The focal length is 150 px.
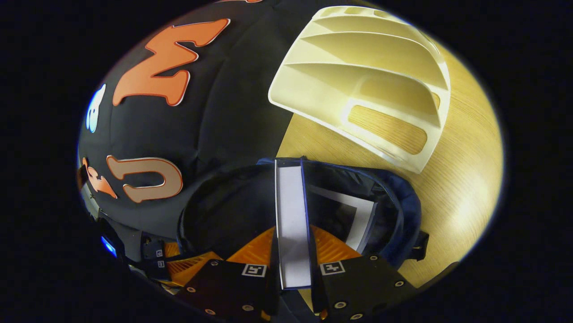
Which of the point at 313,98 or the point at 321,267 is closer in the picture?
the point at 321,267

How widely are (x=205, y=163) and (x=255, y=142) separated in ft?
0.652

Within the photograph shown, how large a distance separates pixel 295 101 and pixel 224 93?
24.3cm

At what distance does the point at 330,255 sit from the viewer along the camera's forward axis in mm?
81

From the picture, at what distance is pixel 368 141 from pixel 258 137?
0.371m

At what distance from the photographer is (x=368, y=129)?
23.4 centimetres

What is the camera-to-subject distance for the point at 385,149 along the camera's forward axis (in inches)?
7.82

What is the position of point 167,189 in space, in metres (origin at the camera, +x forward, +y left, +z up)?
(0.394, 0.452, -0.102)

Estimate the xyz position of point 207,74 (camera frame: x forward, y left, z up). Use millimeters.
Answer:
(269, 216, 280)

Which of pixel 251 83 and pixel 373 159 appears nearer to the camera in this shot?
pixel 373 159

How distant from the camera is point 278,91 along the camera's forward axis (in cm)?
22.1

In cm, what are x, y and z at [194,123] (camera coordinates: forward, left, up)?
(34.3, 27.5, 14.1)

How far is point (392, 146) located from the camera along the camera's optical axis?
18.9cm

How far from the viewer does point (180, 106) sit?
286mm

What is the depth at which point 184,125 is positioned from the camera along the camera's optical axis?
32.9cm

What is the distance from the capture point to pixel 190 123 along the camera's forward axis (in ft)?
1.100

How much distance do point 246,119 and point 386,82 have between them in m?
0.407

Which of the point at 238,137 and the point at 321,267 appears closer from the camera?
the point at 321,267

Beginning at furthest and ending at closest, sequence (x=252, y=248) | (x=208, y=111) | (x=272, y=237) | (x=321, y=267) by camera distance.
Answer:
(x=208, y=111) → (x=272, y=237) → (x=252, y=248) → (x=321, y=267)

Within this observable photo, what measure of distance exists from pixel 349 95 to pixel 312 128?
0.545 feet

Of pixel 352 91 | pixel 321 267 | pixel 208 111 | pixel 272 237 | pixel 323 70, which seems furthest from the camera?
pixel 208 111

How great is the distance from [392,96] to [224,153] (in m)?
0.509

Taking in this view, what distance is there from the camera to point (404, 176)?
171 millimetres
